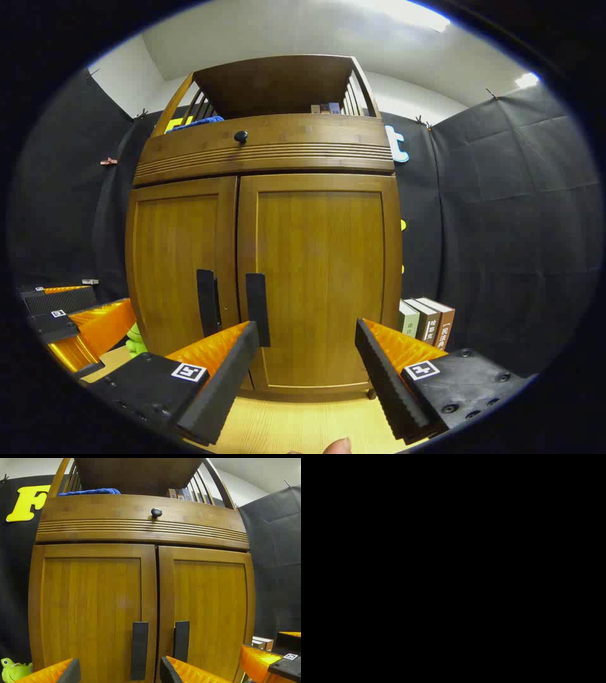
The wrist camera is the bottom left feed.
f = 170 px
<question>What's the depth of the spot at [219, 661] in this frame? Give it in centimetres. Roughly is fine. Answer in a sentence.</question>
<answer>Relative to the camera, the spot at [219, 661] sits at a depth of 35 centimeters.</answer>
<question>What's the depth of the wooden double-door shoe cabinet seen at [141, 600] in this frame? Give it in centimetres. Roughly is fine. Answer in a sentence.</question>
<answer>Relative to the camera, the wooden double-door shoe cabinet seen at [141, 600] sits at a depth of 34 centimeters.</answer>
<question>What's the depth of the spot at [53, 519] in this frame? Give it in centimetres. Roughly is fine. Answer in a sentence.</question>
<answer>Relative to the camera, the spot at [53, 519] sits at a depth of 34 centimeters.</answer>
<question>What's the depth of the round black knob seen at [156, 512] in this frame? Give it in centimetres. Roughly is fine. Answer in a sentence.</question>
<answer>Relative to the camera, the round black knob seen at [156, 512] sits at a depth of 37 centimeters.</answer>
